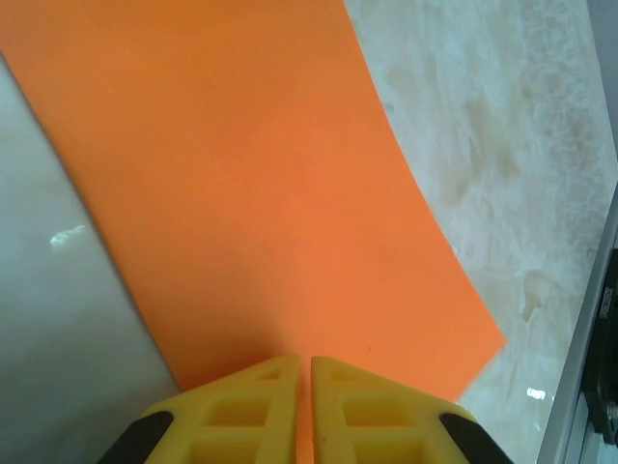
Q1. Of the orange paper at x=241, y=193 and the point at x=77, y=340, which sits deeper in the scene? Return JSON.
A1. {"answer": "orange paper at x=241, y=193"}

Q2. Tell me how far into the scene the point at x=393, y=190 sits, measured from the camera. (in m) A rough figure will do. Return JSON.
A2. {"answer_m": 0.14}

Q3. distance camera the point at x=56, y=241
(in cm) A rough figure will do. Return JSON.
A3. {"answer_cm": 7}

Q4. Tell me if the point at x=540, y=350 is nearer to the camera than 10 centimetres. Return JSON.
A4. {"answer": false}

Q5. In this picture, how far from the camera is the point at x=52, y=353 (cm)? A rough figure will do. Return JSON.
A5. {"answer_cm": 7}

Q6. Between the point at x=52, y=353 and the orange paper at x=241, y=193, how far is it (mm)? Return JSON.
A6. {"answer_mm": 51}

